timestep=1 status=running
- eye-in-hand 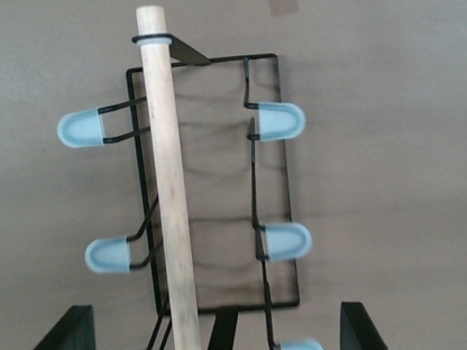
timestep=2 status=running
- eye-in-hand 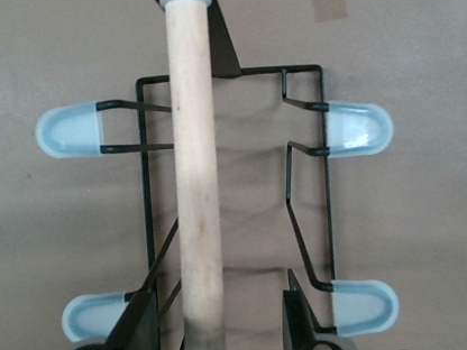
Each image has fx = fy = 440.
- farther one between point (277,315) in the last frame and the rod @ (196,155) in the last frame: point (277,315) in the last frame
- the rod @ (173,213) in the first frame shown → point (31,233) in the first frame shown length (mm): 266
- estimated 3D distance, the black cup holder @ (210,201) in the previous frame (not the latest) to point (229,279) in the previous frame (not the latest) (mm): 77
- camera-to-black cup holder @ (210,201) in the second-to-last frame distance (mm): 398
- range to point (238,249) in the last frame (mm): 319
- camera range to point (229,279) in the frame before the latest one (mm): 411
